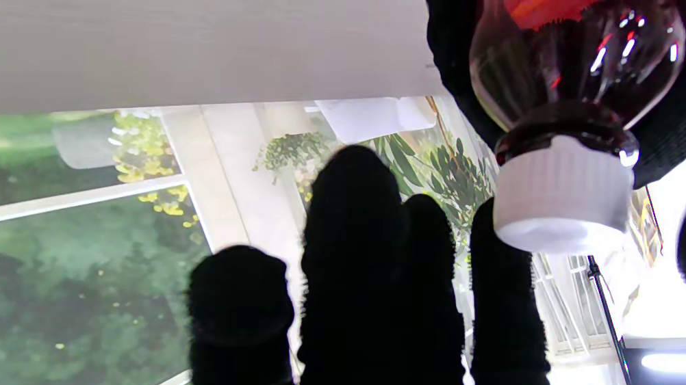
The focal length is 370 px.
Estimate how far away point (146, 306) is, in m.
0.39
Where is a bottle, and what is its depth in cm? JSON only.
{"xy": [577, 59], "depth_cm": 8.7}
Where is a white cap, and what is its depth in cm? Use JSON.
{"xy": [583, 173], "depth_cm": 8.7}
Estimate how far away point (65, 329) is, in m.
0.34
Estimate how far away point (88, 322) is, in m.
0.35
